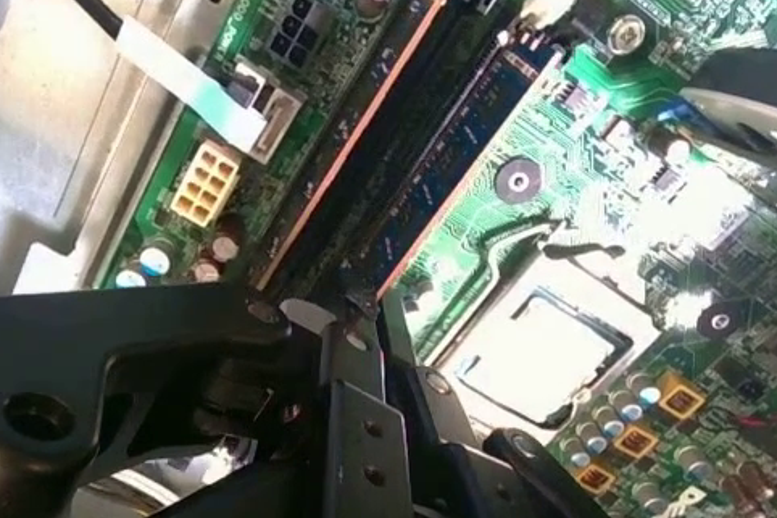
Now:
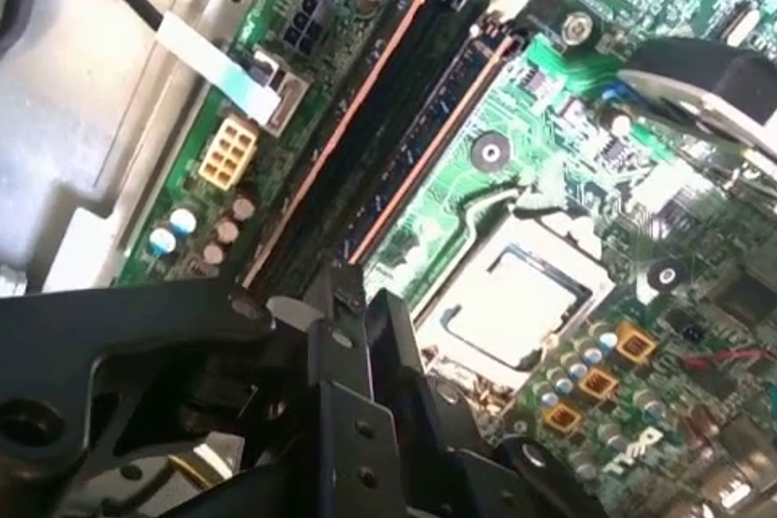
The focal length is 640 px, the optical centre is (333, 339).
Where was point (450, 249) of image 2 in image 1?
[468, 291]
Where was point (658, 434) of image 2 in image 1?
[701, 494]
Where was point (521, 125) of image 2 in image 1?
[555, 149]
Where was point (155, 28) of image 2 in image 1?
[114, 36]
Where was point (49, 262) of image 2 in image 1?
hidden
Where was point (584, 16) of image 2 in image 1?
[636, 21]
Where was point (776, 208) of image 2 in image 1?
out of view
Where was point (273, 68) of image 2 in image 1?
[258, 83]
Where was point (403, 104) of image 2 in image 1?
[416, 124]
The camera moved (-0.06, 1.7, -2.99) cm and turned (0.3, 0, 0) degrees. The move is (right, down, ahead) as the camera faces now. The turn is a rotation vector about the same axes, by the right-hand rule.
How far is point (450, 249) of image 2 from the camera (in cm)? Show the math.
Match in image 1: (468, 291)
Lens distortion: small
Corrected for the turn = (468, 291) rotated by (-0.3, 0, 0) degrees = (468, 294)
Disparity in y = 294 - 249 = 45 px
Pixels from centre = 294 - 339 = -45 px
Depth = (focal length * move down - pixels from centre * move ahead) / disparity = (640 * 1.7 - (-45) * (-2.99)) / 45 = (1088 - 134.55) / 45 = 953.45 / 45 = 21.2 cm
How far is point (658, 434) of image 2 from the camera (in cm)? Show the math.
Match in image 1: (701, 494)
Lens distortion: small
Corrected for the turn = (701, 494) rotated by (-0.3, 0, 0) degrees = (701, 498)
Disparity in y = 498 - 434 = 64 px
Pixels from centre = 498 - 339 = 159 px
Depth = (focal length * move down - pixels from centre * move ahead) / disparity = (640 * 1.7 - 159 * (-2.99)) / 64 = (1088 - (-475.41)) / 64 = 1563.41 / 64 = 24.4 cm
